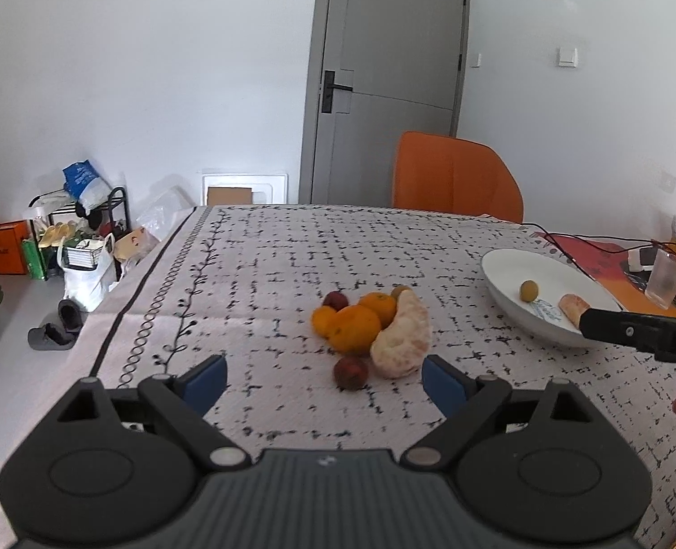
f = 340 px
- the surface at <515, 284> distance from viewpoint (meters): 0.393
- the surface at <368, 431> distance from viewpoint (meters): 0.201
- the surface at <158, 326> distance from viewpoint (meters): 0.264
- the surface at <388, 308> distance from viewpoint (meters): 0.285
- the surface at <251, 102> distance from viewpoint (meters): 1.520
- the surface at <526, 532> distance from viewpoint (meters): 0.035
